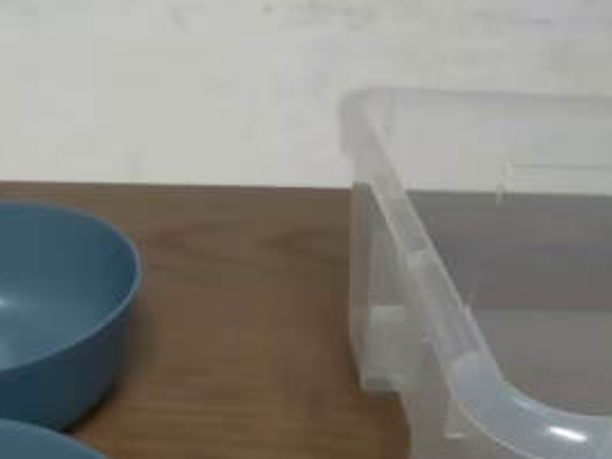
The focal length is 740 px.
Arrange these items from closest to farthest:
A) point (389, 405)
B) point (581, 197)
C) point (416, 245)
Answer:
point (416, 245)
point (389, 405)
point (581, 197)

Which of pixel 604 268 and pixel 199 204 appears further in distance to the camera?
pixel 199 204

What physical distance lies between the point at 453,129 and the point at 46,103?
326mm

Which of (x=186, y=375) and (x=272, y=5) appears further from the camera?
(x=272, y=5)

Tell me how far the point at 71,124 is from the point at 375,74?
0.24 metres

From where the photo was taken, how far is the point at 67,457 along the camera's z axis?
9.29 inches

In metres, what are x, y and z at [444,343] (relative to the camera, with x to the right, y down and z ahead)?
(0.035, 0.030, 0.192)

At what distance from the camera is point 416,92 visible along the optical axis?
1.304ft

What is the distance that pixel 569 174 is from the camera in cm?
42.2

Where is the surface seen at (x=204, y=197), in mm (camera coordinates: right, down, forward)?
(-82, -25, 589)

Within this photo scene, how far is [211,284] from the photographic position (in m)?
0.47

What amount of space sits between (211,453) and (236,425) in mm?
22

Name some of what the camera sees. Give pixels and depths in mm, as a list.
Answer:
- container (512, 419): 170 mm

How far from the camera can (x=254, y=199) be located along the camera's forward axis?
591mm

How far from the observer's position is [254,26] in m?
0.56

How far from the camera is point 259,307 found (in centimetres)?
44.5

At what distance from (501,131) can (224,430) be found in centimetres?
21.2

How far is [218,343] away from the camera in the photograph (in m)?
0.41
